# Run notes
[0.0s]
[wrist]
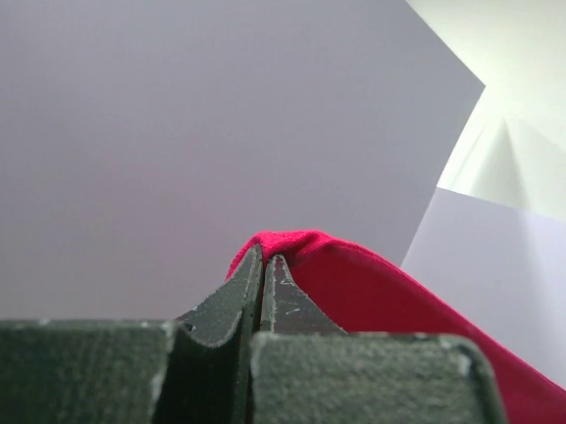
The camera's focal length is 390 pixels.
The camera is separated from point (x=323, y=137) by 811 millimeters.
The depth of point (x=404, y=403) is 30 millimeters.
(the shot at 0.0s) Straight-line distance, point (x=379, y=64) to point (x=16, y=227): 748 millimeters.
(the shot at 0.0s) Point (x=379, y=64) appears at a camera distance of 831 millimeters.
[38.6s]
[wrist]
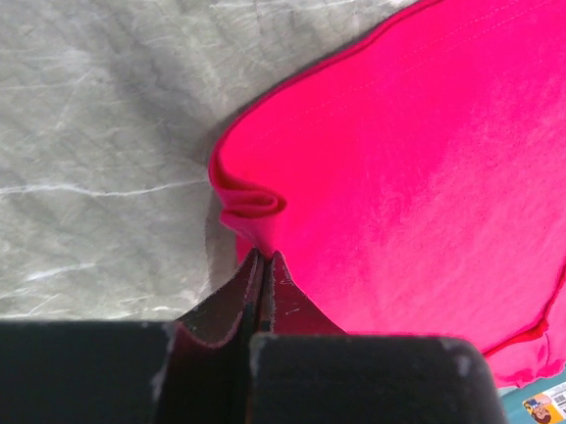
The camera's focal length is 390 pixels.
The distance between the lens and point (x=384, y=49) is 145 millimeters.
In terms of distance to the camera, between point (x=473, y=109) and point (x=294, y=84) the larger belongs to point (x=473, y=109).
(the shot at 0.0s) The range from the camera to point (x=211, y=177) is 715 millimeters.
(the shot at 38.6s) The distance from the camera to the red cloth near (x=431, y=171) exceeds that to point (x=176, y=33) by 83 millimeters.
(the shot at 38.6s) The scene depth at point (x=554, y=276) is 362 millimeters.
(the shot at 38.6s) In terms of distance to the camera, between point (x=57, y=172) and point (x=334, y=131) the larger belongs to point (x=334, y=131).
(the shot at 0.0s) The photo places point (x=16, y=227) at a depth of 582 millimeters.
